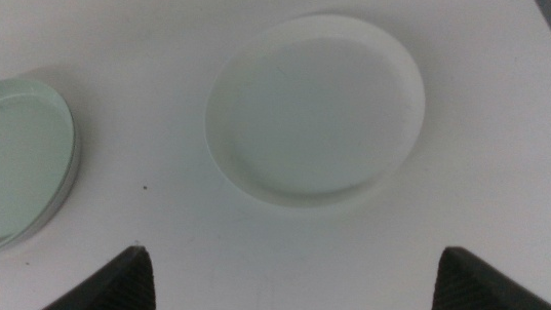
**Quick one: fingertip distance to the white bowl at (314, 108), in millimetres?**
298 mm

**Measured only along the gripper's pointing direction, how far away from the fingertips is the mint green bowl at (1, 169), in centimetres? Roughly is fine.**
32 cm

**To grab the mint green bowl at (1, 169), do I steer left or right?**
Left

